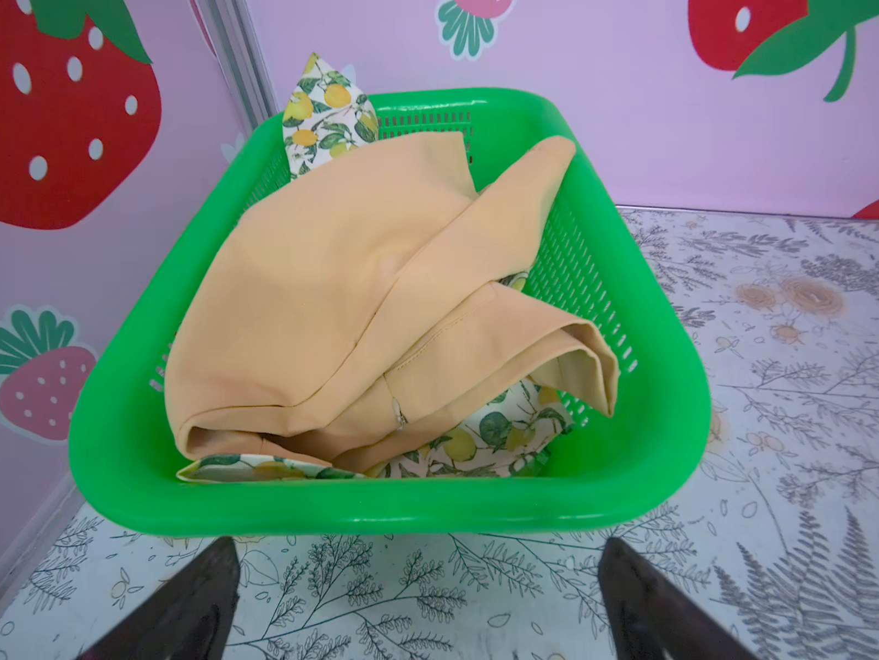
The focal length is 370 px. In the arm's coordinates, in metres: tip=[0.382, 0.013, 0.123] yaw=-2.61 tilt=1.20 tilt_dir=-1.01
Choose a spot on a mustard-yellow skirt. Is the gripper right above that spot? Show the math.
Mustard-yellow skirt: pixel (338, 273)
Spot straight below the gripper: (442, 617)
Gap right in the image ~ -0.056 m
Gap up in the image ~ 0.156 m
Image right, in the arm's axes = (cos(yaw), sin(yaw)) = (cos(-2.61), sin(-2.61)) = (-0.862, -0.507)
Image up, in the arm's axes = (-sin(yaw), cos(yaw)) = (0.507, -0.862)
Move = gap right * image right + gap up * image up = -0.056 * (-0.862, -0.507) + 0.156 * (0.507, -0.862) = (0.127, -0.106) m
Goal = tip + move = (0.382, 0.013) + (0.127, -0.106) = (0.509, -0.093) m
Distance to move = sqrt(0.127**2 + (-0.106)**2) = 0.165 m
Lined up (within 0.02 m)? 0.165 >= 0.02, so no
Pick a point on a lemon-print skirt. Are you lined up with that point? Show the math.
Lemon-print skirt: pixel (328, 108)
Spot straight below the gripper: (442, 617)
Gap right in the image ~ -0.081 m
Gap up in the image ~ 0.322 m
Image right, in the arm's axes = (cos(yaw), sin(yaw)) = (cos(-2.61), sin(-2.61)) = (-0.862, -0.507)
Image up, in the arm's axes = (-sin(yaw), cos(yaw)) = (0.507, -0.862)
Move = gap right * image right + gap up * image up = -0.081 * (-0.862, -0.507) + 0.322 * (0.507, -0.862) = (0.233, -0.236) m
Goal = tip + move = (0.382, 0.013) + (0.233, -0.236) = (0.615, -0.223) m
Distance to move = sqrt(0.233**2 + (-0.236)**2) = 0.332 m
Lined up (within 0.02 m)? 0.332 >= 0.02, so no
